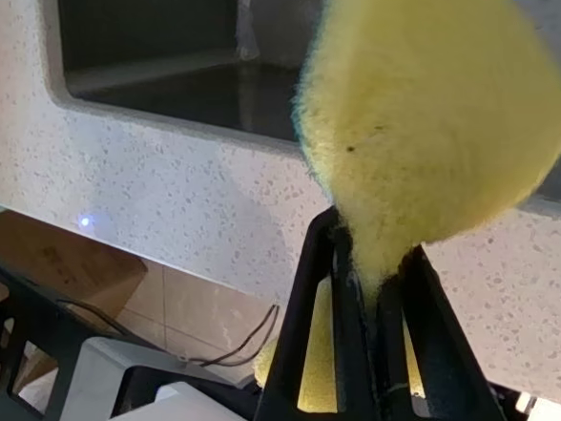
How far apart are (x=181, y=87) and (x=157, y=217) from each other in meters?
0.123

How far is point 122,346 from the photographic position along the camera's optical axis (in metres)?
0.534

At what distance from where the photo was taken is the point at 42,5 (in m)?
0.448

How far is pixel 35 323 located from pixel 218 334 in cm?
115.4

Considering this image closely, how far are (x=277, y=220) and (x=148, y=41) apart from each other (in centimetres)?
24.7

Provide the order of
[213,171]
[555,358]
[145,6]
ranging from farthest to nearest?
[145,6] → [213,171] → [555,358]

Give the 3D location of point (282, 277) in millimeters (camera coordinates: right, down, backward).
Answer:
(1, 41, -378)

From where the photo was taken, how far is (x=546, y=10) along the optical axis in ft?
1.495

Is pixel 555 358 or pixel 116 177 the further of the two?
pixel 116 177

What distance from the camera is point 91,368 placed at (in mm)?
527

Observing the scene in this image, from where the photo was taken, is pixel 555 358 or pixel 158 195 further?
pixel 158 195

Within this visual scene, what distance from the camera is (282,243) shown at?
1.223ft

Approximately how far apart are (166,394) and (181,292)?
1283mm

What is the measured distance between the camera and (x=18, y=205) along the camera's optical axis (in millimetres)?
518

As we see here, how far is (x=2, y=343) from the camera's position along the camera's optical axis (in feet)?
1.943

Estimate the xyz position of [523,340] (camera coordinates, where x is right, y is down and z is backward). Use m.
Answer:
(0.123, 0.066, -0.306)

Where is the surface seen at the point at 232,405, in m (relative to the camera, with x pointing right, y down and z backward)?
(-0.040, 0.160, -0.498)

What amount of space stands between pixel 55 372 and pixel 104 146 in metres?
0.244

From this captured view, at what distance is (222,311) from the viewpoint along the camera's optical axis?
167.4 centimetres

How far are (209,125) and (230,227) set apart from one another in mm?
66

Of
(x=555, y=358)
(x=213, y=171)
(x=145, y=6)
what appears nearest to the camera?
(x=555, y=358)

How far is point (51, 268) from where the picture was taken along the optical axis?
1.604 meters
